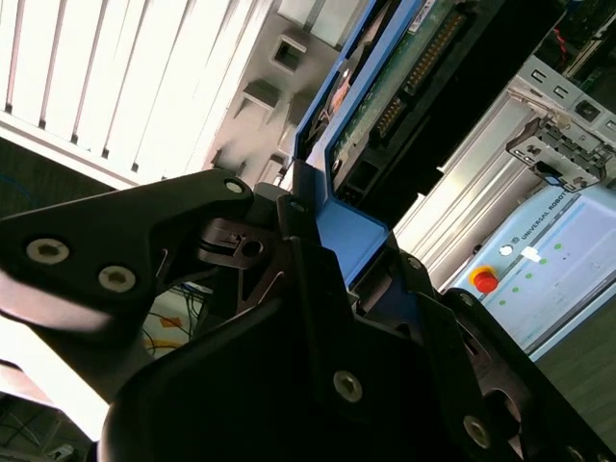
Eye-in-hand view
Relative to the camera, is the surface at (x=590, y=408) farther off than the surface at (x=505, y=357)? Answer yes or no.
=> yes
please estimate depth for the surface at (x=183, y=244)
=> 10.1 centimeters
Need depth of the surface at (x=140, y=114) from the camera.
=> 46.2 centimeters
